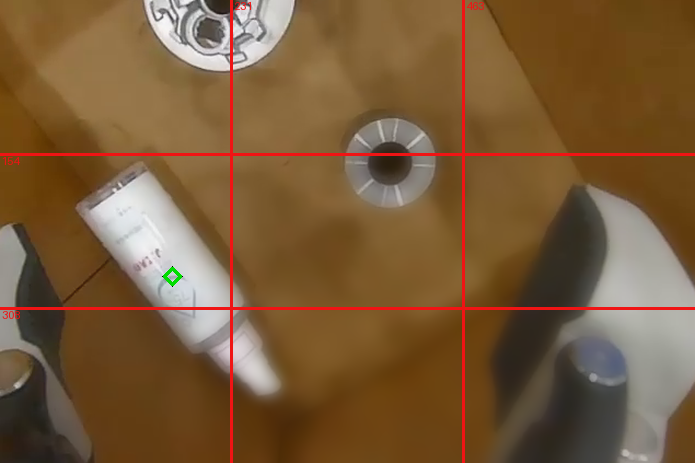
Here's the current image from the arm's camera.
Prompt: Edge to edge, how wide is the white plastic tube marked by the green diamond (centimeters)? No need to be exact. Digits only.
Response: 4

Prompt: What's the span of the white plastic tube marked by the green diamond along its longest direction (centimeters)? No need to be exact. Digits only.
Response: 14

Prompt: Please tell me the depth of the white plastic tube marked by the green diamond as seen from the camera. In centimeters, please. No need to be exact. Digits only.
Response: 26

